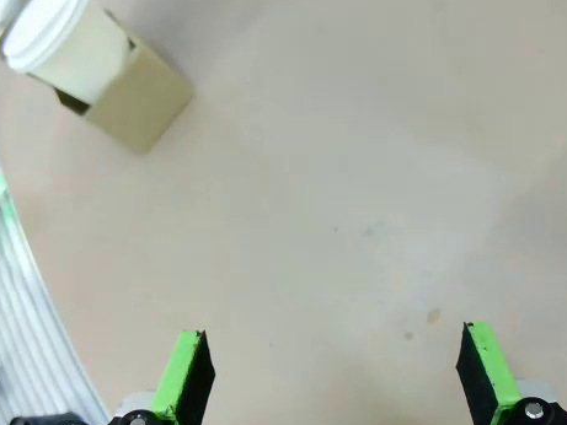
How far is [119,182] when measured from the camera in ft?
1.449

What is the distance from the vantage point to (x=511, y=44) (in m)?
0.325

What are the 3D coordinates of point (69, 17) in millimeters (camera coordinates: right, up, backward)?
(-165, 149, -293)

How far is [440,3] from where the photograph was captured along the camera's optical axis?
1.176ft

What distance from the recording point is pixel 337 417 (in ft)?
1.002

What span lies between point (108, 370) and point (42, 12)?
0.327 metres

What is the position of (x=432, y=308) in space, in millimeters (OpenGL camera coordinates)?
(105, -68, -301)

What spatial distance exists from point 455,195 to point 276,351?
0.595 feet

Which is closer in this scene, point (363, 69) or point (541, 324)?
point (541, 324)

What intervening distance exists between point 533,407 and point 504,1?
1.216 feet

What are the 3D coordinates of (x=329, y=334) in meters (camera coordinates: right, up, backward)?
(0.033, -0.091, -0.324)

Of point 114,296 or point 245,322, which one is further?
point 114,296

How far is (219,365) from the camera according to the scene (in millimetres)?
351

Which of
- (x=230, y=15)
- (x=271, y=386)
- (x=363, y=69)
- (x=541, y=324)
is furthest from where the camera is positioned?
(x=230, y=15)

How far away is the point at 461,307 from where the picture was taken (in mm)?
293

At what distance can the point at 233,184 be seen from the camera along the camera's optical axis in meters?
0.388

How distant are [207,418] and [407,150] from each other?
273 millimetres

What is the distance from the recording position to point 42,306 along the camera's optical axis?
0.649 metres

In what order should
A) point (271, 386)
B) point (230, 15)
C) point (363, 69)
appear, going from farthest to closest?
1. point (230, 15)
2. point (363, 69)
3. point (271, 386)

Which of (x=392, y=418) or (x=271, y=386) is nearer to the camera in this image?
(x=392, y=418)

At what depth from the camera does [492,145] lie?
31.3 cm

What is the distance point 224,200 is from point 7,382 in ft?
1.948

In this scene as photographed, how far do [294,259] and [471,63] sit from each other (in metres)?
0.219
